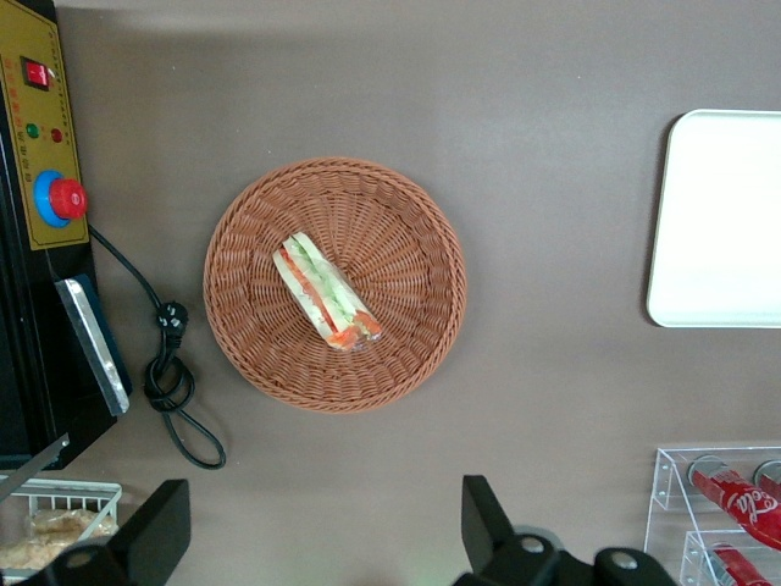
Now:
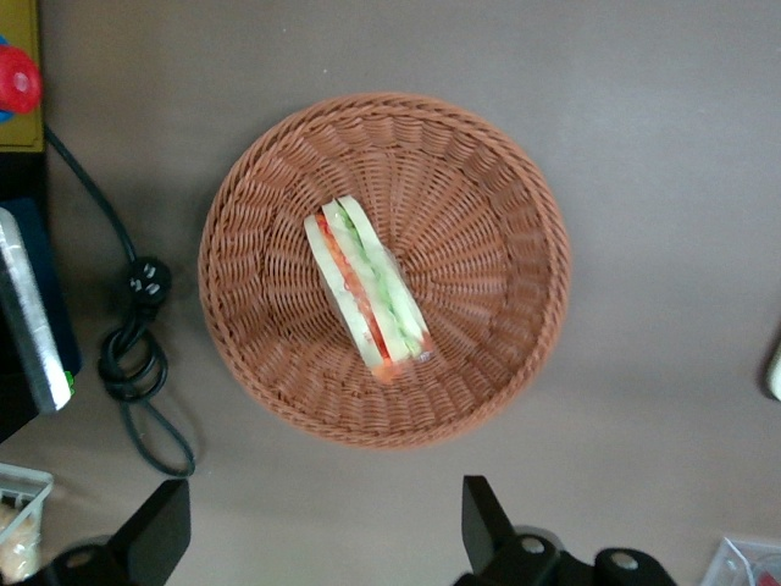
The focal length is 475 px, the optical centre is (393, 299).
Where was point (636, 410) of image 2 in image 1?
[554, 354]
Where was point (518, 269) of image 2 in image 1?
[431, 261]
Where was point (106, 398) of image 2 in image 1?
[152, 413]
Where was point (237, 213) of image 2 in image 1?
[224, 257]
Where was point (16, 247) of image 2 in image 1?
[83, 304]
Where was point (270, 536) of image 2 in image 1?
[292, 507]
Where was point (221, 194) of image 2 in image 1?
[211, 246]
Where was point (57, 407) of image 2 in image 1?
[122, 406]
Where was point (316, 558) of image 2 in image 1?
[332, 520]
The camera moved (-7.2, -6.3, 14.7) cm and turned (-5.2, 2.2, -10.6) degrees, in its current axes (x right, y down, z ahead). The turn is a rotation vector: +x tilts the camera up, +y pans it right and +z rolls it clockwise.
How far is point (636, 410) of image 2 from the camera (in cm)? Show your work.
In image 1: (554, 354)
Lens distortion: small
With the camera's turn undone = (554, 354) rotated by (5.2, -2.2, 10.6) degrees = (524, 337)
Parallax in x = 524 − 636 = -112 px
Pixels from centre = 524 − 393 = 131 px
Depth = (focal length × move right − pixels from centre × move ahead) / parallax = (475 × (-7.2) − 131 × 14.7) / (-112) = (-3420 − 1925.7) / (-112) = -5345.7 / (-112) = 47.7 cm
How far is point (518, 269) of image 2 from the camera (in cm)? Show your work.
In image 1: (431, 261)
Lens distortion: small
With the camera's turn undone = (431, 261) rotated by (5.2, -2.2, 10.6) degrees = (423, 224)
Parallax in x = 423 − 518 = -95 px
Pixels from centre = 423 − 393 = 30 px
Depth = (focal length × move right − pixels from centre × move ahead) / parallax = (475 × (-7.2) − 30 × 14.7) / (-95) = (-3420 − 441) / (-95) = -3861 / (-95) = 40.6 cm
